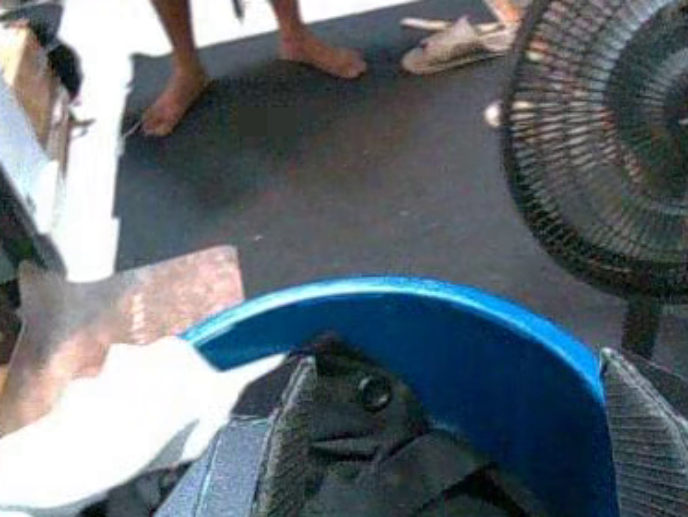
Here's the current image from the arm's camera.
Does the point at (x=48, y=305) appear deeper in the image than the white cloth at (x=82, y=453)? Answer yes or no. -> Yes
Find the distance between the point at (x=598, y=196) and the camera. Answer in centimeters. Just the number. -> 60.8
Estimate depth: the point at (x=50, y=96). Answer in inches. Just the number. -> 55.0
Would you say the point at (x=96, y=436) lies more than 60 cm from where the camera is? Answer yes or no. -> No
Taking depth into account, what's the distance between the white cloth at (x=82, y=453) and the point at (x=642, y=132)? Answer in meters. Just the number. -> 0.461
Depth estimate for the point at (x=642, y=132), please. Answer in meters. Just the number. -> 0.582
